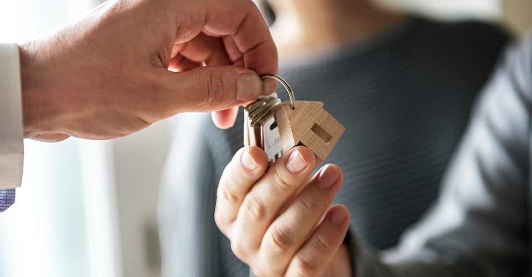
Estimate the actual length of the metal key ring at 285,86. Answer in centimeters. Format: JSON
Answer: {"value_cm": 2.7}
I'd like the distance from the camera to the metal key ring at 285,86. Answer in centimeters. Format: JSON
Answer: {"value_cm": 55.9}
